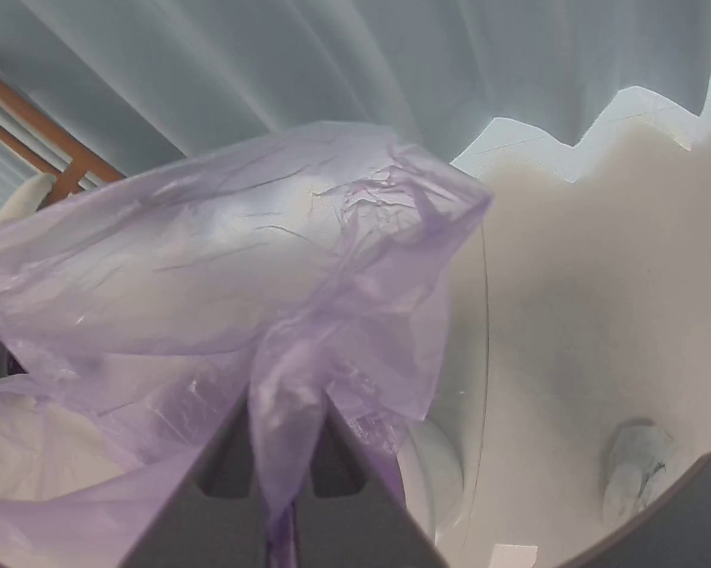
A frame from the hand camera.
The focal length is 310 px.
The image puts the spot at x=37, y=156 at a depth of 408 mm.
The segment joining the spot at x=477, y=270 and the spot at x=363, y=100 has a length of 290 mm.
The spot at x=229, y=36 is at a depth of 269 mm.
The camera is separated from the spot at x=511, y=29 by 293 mm.
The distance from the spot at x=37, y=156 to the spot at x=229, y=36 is 570 mm.
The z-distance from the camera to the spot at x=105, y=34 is 255 mm.
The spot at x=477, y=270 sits 404 mm from the camera.
